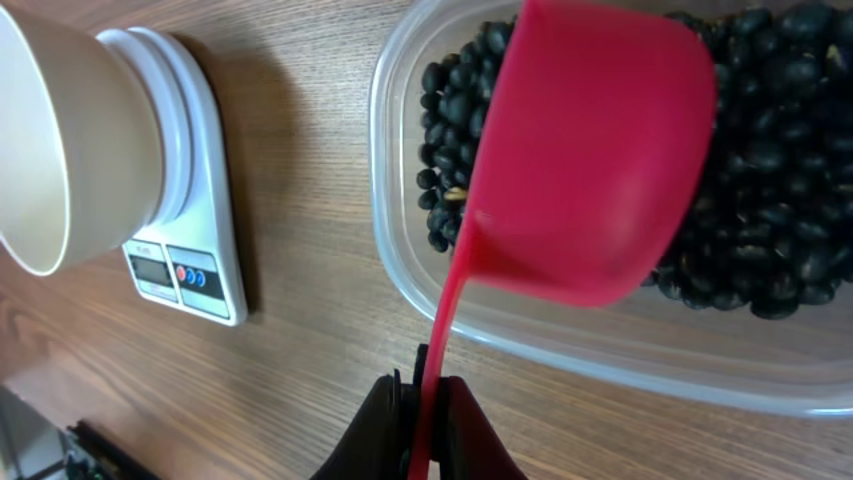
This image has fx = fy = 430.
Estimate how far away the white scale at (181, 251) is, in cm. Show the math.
Real size ≈ 21.7 cm
Edge pixels: (149, 29), (189, 312)
Size in the image = √((189 − 149)² + (312 − 29)²) = 286 px
Distance = focal length × real size ÷ size in the image = 430 × 21.7 ÷ 286 = 32.6 cm
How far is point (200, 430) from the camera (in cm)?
43.7
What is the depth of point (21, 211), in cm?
32.2
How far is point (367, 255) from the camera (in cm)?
26.6
